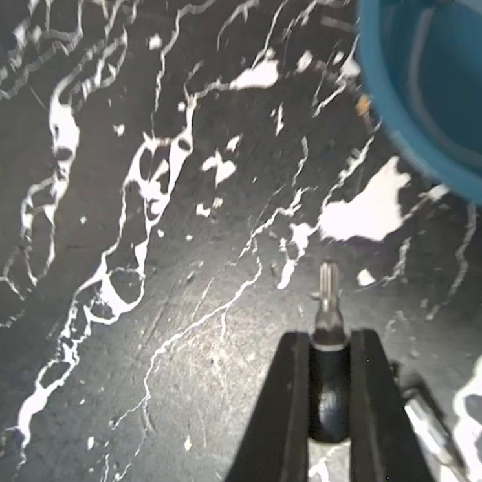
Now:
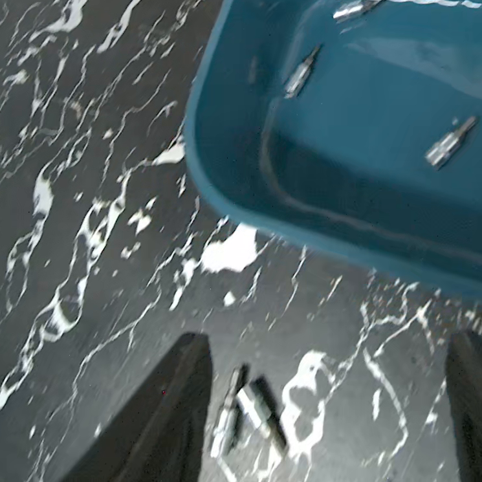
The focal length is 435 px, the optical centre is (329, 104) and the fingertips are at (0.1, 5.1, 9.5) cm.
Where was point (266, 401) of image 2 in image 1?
[433, 411]
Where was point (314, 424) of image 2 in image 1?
out of view
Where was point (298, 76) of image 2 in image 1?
out of view
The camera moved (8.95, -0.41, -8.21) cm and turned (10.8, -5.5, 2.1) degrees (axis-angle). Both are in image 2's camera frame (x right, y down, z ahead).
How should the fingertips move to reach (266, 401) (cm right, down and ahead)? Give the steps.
In image 1: (433, 411)
Lens distortion: small
Corrected for the turn = (433, 411) rotated by (-10.8, 5.5, -2.1) degrees = (517, 563)
Disparity in x = 517 - 266 = 251 px
Pixels from centre = 517 - 329 = 188 px
Depth = (focal length × move right - pixels from centre × move ahead) / disparity = (435 × 8.95 - 188 × (-8.21)) / 251 = (3893.25 - (-1543.48)) / 251 = 5436.73 / 251 = 21.7 cm
Right of the camera ≈ -3.1 cm
Down from the camera ≈ 13.8 cm
Offset = (right, down, depth) - fingertips = (-3.1, 13.8, 21.7) - (0.1, 5.1, 9.5) = (-3.2, 8.7, 12.2) cm
Would closing now pinch that exact spot? no
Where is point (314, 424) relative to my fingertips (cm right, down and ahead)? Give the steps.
In image 1: out of view, so can't triangulate
Estimated depth ≈ 21.0 cm
Right of the camera ≈ -0.7 cm
Down from the camera ≈ 14.4 cm
Offset = (right, down, depth) - fingertips = (-0.7, 14.4, 21.0) - (0.1, 5.1, 9.5) = (-0.8, 9.3, 11.5) cm
Would closing now pinch that exact spot? no
